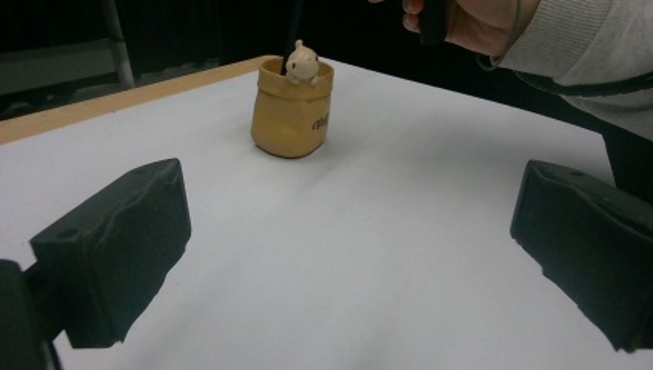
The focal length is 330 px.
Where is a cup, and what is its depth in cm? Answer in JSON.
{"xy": [294, 108], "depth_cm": 30.2}
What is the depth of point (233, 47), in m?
1.388
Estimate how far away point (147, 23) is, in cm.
208.9
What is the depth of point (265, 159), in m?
0.324
